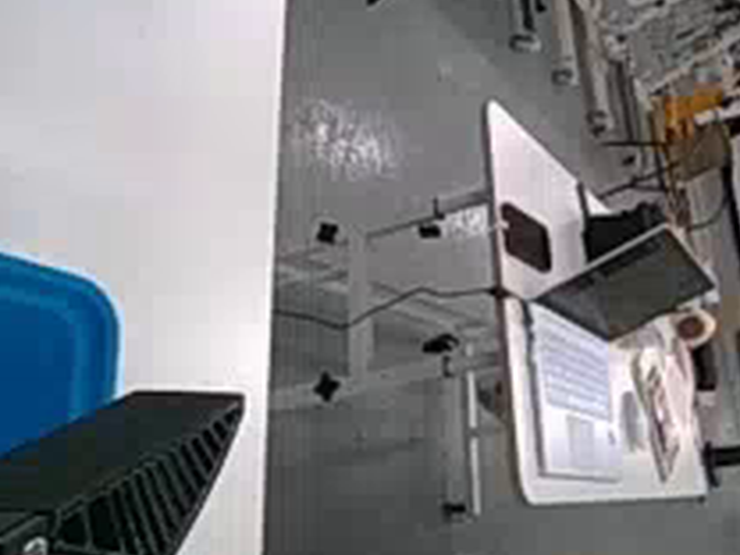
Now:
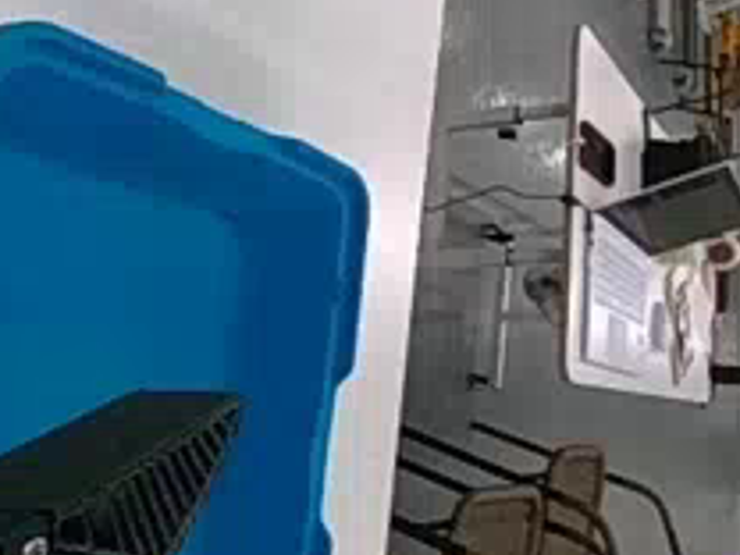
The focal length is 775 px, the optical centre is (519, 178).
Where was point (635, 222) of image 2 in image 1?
[584, 306]
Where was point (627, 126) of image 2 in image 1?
[560, 205]
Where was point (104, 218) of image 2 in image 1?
out of view
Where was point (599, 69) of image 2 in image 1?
[515, 148]
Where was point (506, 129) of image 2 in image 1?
[428, 226]
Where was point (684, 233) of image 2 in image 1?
[643, 310]
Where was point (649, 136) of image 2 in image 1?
[588, 213]
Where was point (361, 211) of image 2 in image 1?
[103, 336]
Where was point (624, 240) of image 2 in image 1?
[572, 327]
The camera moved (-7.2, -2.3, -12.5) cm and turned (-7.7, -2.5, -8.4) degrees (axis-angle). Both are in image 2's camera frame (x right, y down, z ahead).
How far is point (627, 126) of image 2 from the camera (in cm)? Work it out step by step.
In image 1: (560, 205)
Lens distortion: small
Corrected for the turn = (560, 205) rotated by (7.7, 2.5, 8.4) degrees = (597, 109)
Parallax in x = 597 - 627 = -30 px
Pixels from centre = 597 - 519 = 78 px
Depth = (focal length * move right - pixels from centre * move ahead) / parallax = (775 * (-7.2) - 78 * (-12.5)) / (-30) = (-5580 - (-975)) / (-30) = -4605 / (-30) = 153.5 cm
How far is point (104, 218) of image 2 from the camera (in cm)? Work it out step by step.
In image 1: out of view, so can't triangulate
Depth by eye: about 38.2 cm
